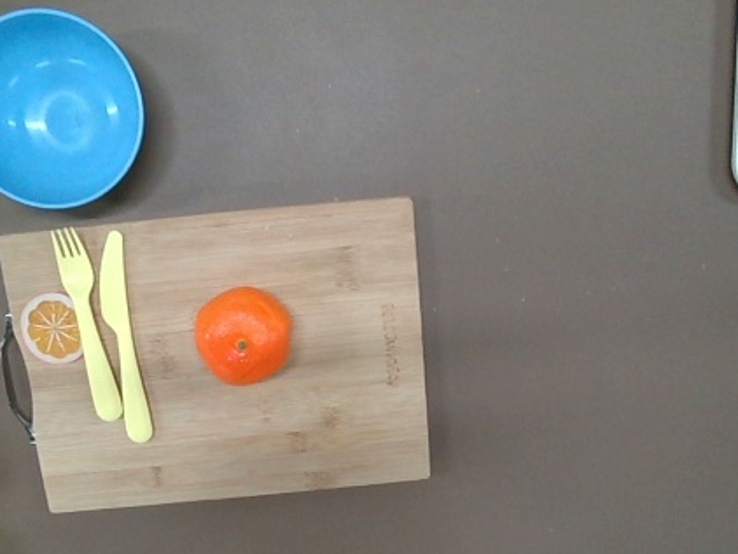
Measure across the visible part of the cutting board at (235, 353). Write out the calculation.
Actual size ≈ 32.3 cm
Opposite edges: (26, 373), (420, 337)
Apparent size = √((420 - 26)² + (373 - 337)²) = 396 px
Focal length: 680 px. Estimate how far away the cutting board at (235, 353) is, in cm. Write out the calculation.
Distance = focal length · actual size / apparent size = 680 · 32.3 / 396 = 55.5 cm
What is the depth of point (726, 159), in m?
0.545
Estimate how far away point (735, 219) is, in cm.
55.5
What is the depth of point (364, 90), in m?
0.526
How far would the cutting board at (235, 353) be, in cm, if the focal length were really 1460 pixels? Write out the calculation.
Distance = focal length · actual size / apparent size = 1460 · 32.3 / 396 = 119.1 cm
